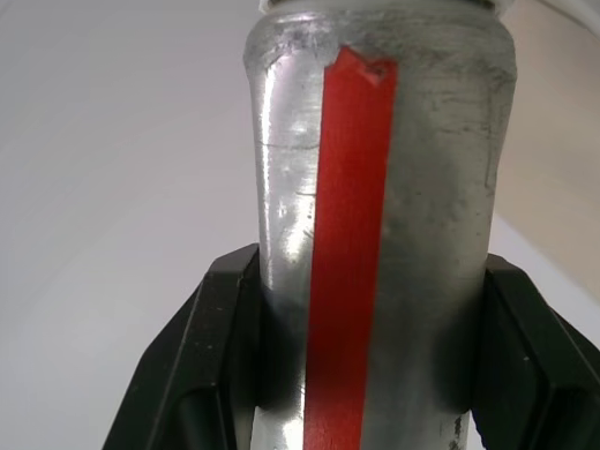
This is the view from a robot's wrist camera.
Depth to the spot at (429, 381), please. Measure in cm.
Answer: 7.3 centimetres
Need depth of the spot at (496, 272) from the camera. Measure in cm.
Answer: 7.6 centimetres
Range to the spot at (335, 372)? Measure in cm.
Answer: 7.1 centimetres
